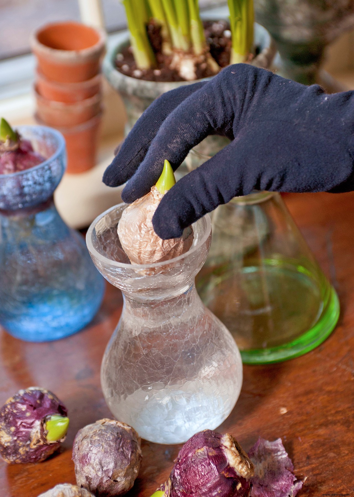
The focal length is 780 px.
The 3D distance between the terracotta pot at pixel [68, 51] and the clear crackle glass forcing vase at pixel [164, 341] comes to 15.0 in.
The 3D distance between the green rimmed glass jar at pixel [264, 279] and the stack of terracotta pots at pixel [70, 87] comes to 11.4 in.
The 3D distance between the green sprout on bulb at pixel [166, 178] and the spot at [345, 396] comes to 9.1 in.
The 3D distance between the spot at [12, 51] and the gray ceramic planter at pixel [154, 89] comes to 12.7 in.
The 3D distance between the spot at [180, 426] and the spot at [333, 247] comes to 10.7 in.
